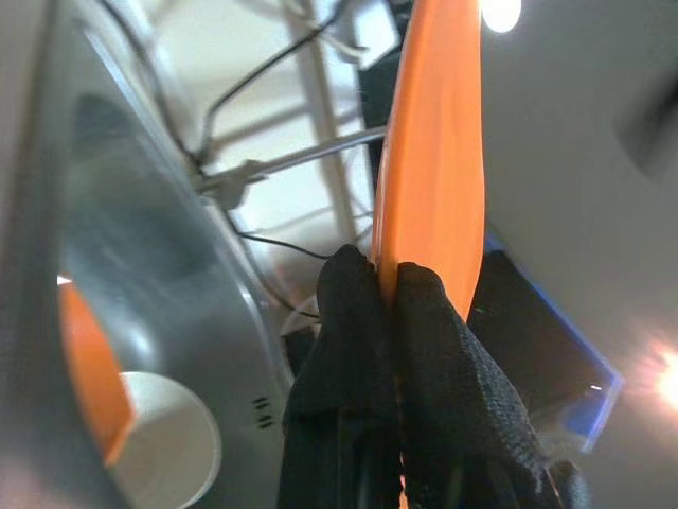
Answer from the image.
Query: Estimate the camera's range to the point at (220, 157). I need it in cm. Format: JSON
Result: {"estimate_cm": 56.1}
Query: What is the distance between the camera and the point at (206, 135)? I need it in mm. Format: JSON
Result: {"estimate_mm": 527}
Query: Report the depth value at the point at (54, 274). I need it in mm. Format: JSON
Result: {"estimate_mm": 173}
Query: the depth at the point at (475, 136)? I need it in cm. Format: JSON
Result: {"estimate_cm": 19.9}
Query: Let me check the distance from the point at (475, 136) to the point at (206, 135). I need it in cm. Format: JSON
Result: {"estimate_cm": 41.4}
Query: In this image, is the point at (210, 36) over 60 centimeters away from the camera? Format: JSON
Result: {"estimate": false}
